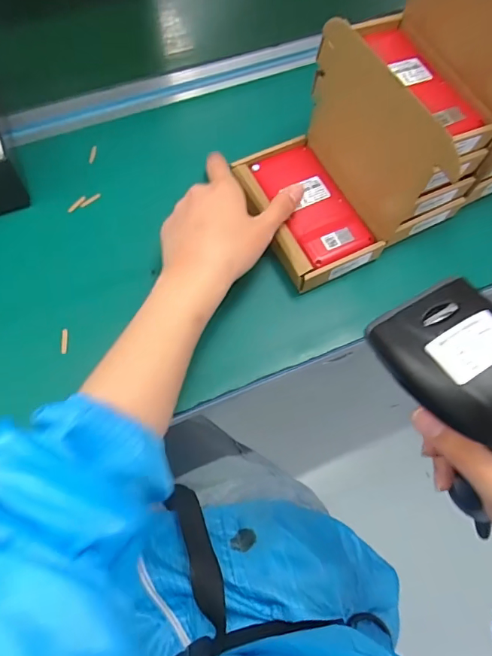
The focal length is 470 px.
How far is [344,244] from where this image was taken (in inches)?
15.20

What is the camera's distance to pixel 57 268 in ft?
1.35

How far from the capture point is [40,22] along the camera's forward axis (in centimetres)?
68.8

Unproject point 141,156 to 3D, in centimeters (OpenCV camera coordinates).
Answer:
(-10.0, -16.3, 45.0)

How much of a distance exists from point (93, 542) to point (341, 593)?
27.1 centimetres

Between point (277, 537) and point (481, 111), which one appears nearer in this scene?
point (481, 111)

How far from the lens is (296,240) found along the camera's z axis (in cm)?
38.9

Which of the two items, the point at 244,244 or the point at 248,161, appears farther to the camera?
the point at 248,161

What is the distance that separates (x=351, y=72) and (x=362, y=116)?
0.104ft

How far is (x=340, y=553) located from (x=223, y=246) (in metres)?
0.31

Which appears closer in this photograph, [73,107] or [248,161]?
[248,161]

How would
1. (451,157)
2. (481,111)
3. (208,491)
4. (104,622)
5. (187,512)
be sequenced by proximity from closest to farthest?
(104,622) < (451,157) < (481,111) < (187,512) < (208,491)

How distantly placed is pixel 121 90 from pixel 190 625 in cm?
49.8

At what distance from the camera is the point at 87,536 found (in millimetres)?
232

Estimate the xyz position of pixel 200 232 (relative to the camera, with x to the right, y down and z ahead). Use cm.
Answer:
(-3.2, -6.8, 33.6)

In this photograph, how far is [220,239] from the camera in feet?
1.10

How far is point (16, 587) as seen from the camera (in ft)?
0.66

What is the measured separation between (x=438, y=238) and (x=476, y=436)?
0.25m

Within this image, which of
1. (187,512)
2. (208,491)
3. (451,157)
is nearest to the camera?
(451,157)

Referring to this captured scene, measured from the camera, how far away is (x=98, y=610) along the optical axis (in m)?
0.22

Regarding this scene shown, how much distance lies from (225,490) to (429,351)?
337 millimetres

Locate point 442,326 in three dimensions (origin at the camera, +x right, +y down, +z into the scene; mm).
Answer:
(99, -1, 238)

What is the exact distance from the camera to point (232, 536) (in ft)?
1.41
